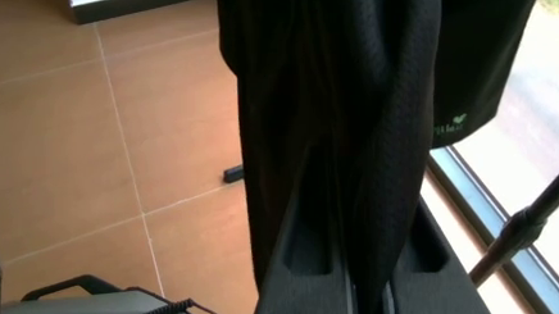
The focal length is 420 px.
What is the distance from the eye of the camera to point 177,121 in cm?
153.0

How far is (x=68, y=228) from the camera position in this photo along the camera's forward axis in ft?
4.22

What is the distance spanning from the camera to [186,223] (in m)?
1.28

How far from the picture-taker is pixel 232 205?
131.7cm

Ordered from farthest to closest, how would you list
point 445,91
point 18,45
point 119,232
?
point 18,45 > point 119,232 > point 445,91

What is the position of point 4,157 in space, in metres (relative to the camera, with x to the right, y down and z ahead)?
(-0.902, 0.001, 1.440)

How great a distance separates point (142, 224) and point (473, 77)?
104.1cm

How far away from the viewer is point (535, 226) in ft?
1.28

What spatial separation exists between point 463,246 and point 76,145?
4.323ft

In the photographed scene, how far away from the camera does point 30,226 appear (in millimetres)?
1293

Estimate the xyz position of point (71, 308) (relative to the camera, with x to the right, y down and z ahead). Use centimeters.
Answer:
(-44.1, 32.3, 91.4)

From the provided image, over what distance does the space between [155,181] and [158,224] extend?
0.525 ft

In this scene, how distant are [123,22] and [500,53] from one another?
169.7 cm

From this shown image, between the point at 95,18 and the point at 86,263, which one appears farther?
the point at 95,18

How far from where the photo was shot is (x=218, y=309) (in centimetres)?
112.8

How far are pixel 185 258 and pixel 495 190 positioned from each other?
99.2cm

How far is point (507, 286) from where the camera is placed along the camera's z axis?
1.17m

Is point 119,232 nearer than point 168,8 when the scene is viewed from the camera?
Yes

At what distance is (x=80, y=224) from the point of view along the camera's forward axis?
1.29 metres

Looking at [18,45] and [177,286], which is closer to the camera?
[177,286]

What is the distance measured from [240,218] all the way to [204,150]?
30.0 centimetres

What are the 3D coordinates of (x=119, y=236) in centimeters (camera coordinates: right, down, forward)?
(-46.9, 23.7, 126.6)

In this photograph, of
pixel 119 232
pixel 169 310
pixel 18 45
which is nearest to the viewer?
pixel 169 310
